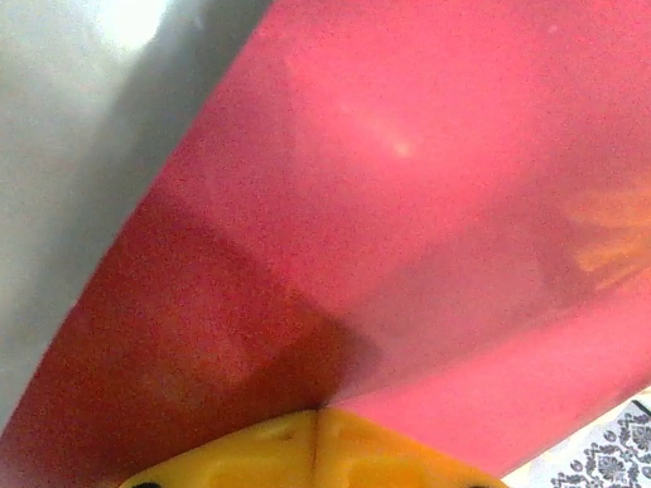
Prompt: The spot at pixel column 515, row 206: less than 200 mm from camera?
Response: yes

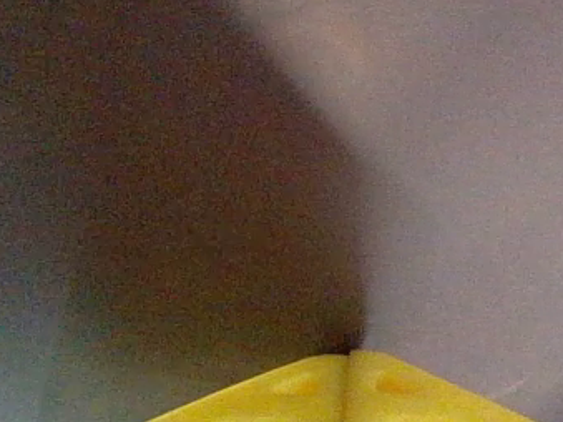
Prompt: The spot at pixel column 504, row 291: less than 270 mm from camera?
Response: yes

